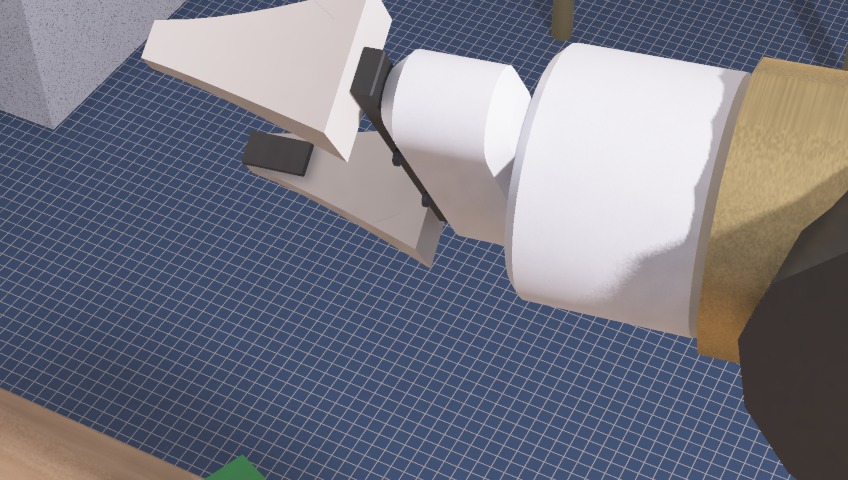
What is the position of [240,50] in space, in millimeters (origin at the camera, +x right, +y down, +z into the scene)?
(-46, -48, 387)

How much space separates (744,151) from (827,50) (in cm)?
174.0

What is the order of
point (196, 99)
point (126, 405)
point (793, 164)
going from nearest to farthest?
1. point (793, 164)
2. point (126, 405)
3. point (196, 99)

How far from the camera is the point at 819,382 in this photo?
35.6 centimetres

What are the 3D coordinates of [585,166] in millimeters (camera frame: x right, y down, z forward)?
(39, -18, 373)

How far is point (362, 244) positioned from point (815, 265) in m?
1.463

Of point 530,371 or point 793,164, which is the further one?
point 530,371

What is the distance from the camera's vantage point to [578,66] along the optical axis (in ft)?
1.268

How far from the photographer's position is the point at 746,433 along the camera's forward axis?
159.0cm

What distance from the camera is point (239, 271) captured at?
1761 millimetres

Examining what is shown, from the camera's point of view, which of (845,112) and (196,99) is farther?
(196,99)

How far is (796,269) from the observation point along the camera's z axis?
339 mm

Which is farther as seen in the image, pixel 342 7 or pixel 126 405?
pixel 126 405

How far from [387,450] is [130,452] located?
0.833 meters

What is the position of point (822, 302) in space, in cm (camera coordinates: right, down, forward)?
(8.8, 1.4, 33.9)

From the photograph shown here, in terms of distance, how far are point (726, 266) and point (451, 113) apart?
0.075 meters

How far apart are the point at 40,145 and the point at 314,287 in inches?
16.93

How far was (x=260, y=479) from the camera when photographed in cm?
68.0

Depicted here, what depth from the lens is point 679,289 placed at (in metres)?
0.373

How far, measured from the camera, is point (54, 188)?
186.1 centimetres

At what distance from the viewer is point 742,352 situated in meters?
0.362

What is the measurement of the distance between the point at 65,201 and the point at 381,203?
4.749 ft

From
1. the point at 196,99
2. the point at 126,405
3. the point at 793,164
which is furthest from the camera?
the point at 196,99
